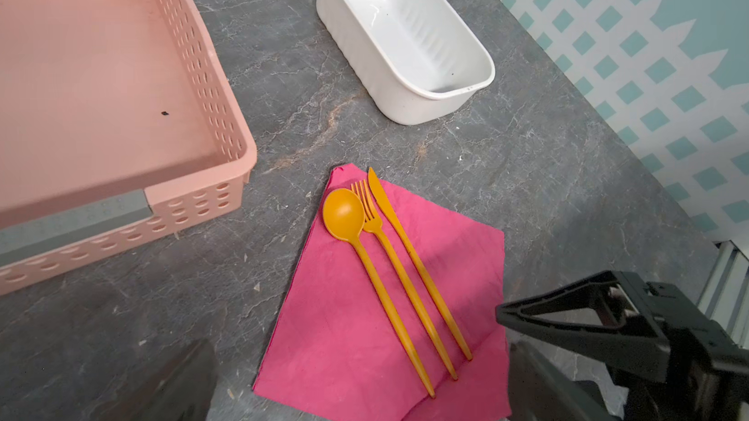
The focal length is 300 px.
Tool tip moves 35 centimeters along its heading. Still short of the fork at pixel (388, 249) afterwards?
No
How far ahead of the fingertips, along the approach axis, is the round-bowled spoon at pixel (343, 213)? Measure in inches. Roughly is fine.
7 inches
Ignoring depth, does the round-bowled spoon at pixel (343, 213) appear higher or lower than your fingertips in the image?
Higher
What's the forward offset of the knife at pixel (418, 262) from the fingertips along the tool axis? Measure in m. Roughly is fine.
0.17 meters
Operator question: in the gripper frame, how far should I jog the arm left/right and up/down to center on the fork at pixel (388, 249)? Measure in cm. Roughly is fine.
3 centimeters to the right; 9 centimeters down
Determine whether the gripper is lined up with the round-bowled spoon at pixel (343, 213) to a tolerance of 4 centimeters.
No
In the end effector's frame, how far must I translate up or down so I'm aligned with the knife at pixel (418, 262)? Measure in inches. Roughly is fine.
4 inches down
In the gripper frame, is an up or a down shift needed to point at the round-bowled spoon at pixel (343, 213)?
Down
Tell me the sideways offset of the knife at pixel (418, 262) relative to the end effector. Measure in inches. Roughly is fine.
2 inches to the right
